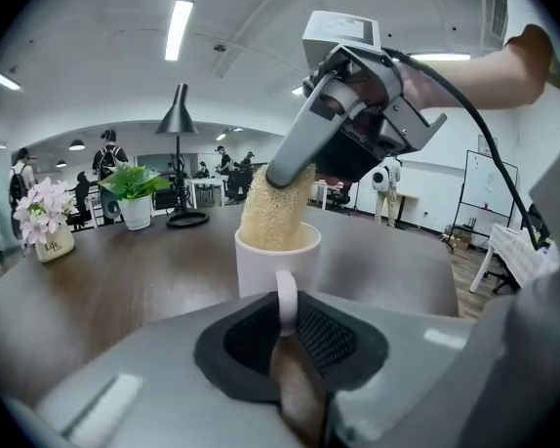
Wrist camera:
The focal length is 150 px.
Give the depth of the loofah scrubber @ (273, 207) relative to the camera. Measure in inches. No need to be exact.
5 in
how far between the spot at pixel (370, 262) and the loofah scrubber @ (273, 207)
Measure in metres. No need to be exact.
0.23 m
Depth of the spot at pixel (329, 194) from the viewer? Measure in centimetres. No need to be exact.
345 cm
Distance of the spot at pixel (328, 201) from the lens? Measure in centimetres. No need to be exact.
360 cm
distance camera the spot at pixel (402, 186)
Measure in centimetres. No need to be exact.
260 cm
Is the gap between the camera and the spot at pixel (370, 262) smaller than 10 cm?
no
